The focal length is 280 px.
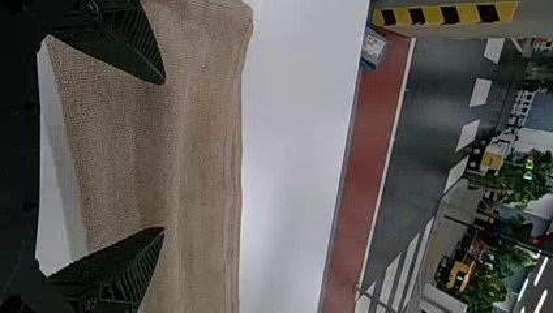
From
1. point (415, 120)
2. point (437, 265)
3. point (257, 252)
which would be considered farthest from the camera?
point (437, 265)

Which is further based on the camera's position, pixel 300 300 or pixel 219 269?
pixel 300 300

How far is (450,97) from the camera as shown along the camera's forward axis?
4.289m

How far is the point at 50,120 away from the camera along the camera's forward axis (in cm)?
19.3

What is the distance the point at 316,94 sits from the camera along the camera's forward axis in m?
0.412

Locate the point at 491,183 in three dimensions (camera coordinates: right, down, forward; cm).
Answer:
(557.2, 72.7, 726.8)

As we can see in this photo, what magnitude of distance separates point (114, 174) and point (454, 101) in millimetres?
5335

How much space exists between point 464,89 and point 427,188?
1859 mm

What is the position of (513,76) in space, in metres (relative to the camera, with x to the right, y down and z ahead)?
(7.929, -2.652, 9.370)

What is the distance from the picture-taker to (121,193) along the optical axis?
23.5 cm

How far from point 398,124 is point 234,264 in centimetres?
296.8

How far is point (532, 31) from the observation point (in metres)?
1.748

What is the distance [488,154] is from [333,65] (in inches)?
342.80

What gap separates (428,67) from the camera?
10.453 feet

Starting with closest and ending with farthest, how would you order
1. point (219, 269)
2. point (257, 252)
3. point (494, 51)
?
point (219, 269) → point (257, 252) → point (494, 51)

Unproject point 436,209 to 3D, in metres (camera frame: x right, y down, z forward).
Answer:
(3.357, 1.137, 5.903)

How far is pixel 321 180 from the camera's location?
0.491m

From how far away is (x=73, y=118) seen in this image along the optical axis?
196 millimetres

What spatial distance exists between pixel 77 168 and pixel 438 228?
758.6 cm

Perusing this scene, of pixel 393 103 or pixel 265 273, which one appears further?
pixel 393 103

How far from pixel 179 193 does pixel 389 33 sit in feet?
8.166

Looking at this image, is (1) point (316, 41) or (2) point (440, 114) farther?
(2) point (440, 114)

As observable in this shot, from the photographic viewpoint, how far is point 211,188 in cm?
30.1
